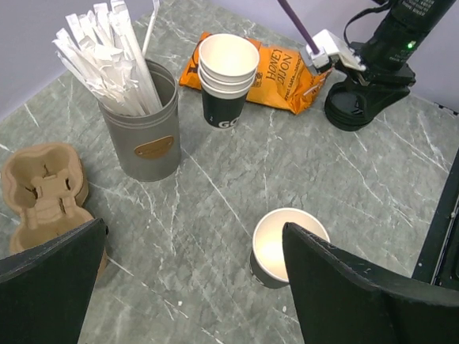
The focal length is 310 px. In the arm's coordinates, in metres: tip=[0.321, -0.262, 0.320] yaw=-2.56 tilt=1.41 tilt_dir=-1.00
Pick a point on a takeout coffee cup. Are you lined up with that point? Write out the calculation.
Takeout coffee cup: at (267, 268)
Spot straight below the gripper: (194, 319)
Gap right in the picture: about 0.081 m
Gap up in the picture: about 0.041 m
Picture right, in the arm's axes = (cos(yaw), sin(yaw)) = (cos(-2.56), sin(-2.56)) = (-0.836, -0.549)
Picture up, in the arm's axes = (-sin(yaw), cos(yaw)) = (0.549, -0.836)
Move = gap right * picture right + gap up * picture up = 0.081 * (-0.836, -0.549) + 0.041 * (0.549, -0.836) = (-0.045, -0.079) m
Goal = tip + move = (0.321, -0.262) + (-0.045, -0.079) = (0.276, -0.341) m
Length of the move = sqrt((-0.045)^2 + (-0.079)^2) = 0.091 m
Lined up (within 0.02 m)? 0.091 >= 0.02, so no
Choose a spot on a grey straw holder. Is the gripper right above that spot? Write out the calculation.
Grey straw holder: at (146, 142)
Spot straight below the gripper: (194, 319)
Gap right in the picture: about -0.069 m
Gap up in the picture: about 0.205 m
Picture right, in the arm's axes = (cos(yaw), sin(yaw)) = (cos(-2.56), sin(-2.56)) = (-0.836, -0.549)
Picture up, in the arm's axes = (-sin(yaw), cos(yaw)) = (0.549, -0.836)
Move = gap right * picture right + gap up * picture up = -0.069 * (-0.836, -0.549) + 0.205 * (0.549, -0.836) = (0.170, -0.133) m
Goal = tip + move = (0.321, -0.262) + (0.170, -0.133) = (0.491, -0.395) m
Length of the move = sqrt(0.170^2 + (-0.133)^2) = 0.216 m
Lined up (within 0.02 m)? 0.216 >= 0.02, so no
